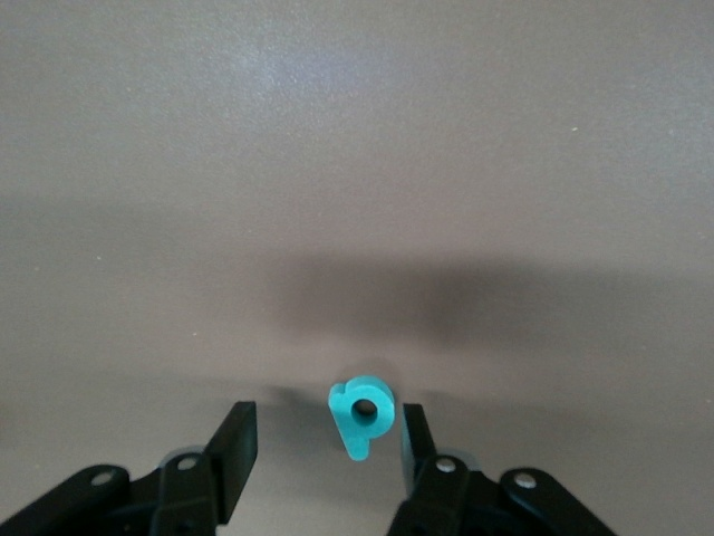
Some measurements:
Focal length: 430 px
Is the gap between the camera and the spot at (x=258, y=248) smaller than 33cm?
Options: No | Yes
Yes

What is the distance between the camera and the spot at (x=251, y=359)?
Options: 37cm | 18cm | 171cm | 80cm
18cm

What's the as-the-crow-flies distance from the spot at (x=258, y=248) to the spot at (x=212, y=443)?
Options: 7cm | 4cm | 2cm
7cm

Judging by depth only, is the spot at (x=212, y=443) nearer to the viewer than the spot at (x=648, y=121)?
Options: No | Yes
Yes

What is the depth value of the spot at (x=424, y=255)?
Options: 11cm | 17cm
17cm

